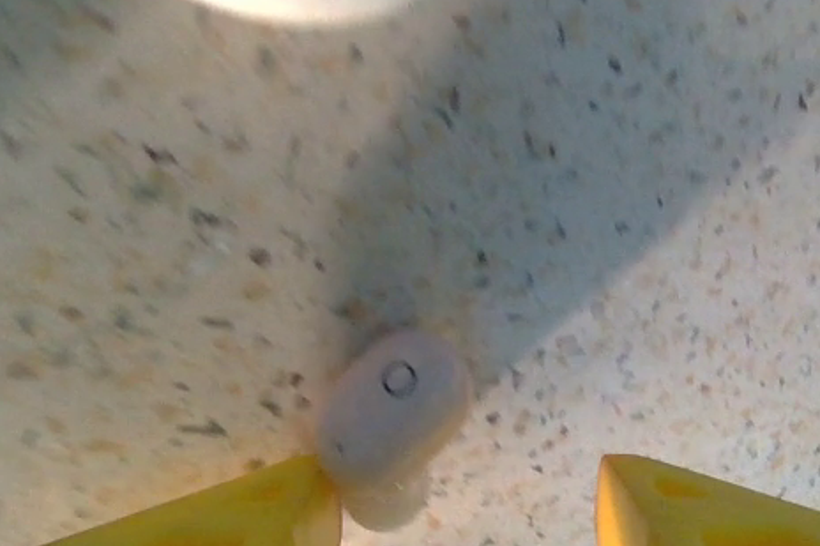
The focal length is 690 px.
fingertip distance (the lilac closed case @ (396,409)):
1.6 centimeters
